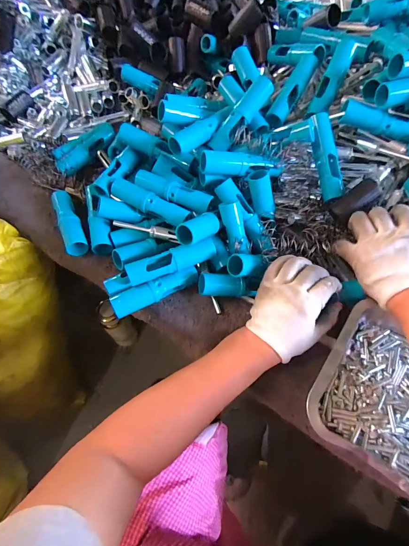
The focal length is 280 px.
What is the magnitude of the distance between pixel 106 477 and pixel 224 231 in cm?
31.5

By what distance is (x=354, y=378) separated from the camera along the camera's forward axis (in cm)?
33.2

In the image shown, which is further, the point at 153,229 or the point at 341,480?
the point at 341,480

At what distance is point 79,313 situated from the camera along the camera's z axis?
853 mm

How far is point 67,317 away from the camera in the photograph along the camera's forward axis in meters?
0.82

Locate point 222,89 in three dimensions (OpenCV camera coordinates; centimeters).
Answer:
(3.2, -30.9, 48.3)

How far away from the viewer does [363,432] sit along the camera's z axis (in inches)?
11.90

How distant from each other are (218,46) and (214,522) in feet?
2.85

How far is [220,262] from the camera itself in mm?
400

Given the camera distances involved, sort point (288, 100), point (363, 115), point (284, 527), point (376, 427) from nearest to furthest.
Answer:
point (376, 427) → point (363, 115) → point (288, 100) → point (284, 527)

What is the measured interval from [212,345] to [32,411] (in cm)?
63.3

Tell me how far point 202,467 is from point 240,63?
65.2cm

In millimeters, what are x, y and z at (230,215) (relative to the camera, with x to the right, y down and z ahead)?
(36, -77, 381)

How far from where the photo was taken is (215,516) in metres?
0.46

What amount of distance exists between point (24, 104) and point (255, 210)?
529 mm

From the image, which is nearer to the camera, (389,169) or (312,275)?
(312,275)

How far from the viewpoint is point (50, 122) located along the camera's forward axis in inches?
22.56

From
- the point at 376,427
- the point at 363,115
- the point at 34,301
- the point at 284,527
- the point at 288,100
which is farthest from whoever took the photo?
the point at 284,527

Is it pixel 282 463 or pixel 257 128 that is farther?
pixel 282 463

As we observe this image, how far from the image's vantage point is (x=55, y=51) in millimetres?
679

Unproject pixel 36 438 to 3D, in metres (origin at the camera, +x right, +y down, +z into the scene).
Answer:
(-0.435, 0.429, 0.729)

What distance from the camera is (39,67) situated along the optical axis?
2.186ft

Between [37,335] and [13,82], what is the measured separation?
1.800 ft
